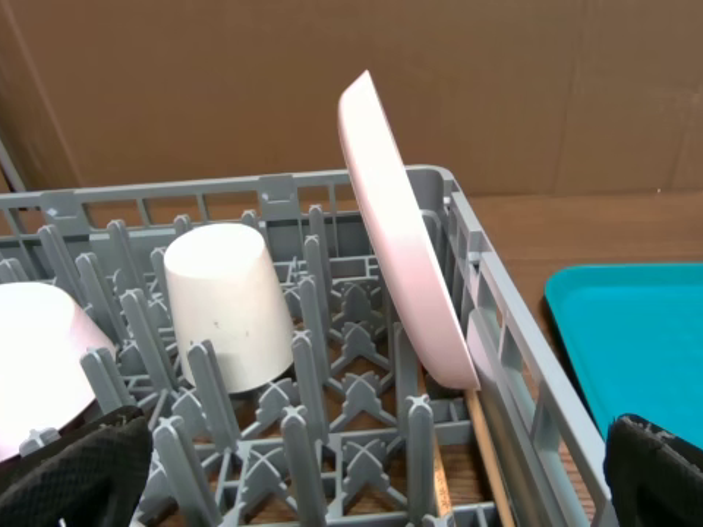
(1) Longest visible extent of the cup near column 224, row 290? Reply in plain English.
Solution: The length of the cup near column 224, row 290 is about 10.1 centimeters.
(2) How wide must the gripper open to fit around the cup near column 224, row 290? Reply in plain English.
Solution: To grasp the cup near column 224, row 290, the gripper must open about 6.3 centimeters.
(3) distance camera the cup near column 224, row 290
Reply in plain English.
Solution: The cup near column 224, row 290 sits 25.6 centimeters from the camera.
